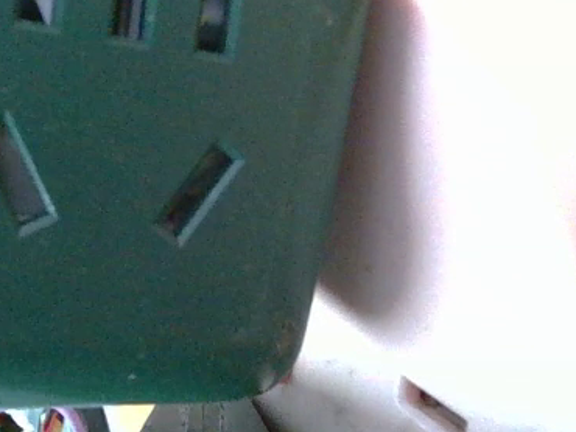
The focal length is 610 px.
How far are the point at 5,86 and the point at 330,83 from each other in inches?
1.03

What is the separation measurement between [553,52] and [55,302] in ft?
0.153

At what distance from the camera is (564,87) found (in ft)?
0.172

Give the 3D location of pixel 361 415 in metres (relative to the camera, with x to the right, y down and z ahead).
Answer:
(0.008, 0.021, 0.067)

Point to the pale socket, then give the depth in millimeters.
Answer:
(503, 219), 50 millimeters

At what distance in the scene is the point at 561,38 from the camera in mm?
55

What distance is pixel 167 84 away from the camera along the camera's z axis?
4.6 centimetres

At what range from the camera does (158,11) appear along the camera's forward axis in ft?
0.145

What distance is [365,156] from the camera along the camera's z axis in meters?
0.062

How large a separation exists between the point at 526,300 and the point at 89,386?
0.118ft

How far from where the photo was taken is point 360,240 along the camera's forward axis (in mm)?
64

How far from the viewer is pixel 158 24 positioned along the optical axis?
4.4 centimetres

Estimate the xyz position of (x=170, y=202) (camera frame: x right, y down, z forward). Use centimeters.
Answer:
(-1.0, -0.1, 4.9)

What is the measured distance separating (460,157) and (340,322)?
2.5 centimetres

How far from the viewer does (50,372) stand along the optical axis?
50mm
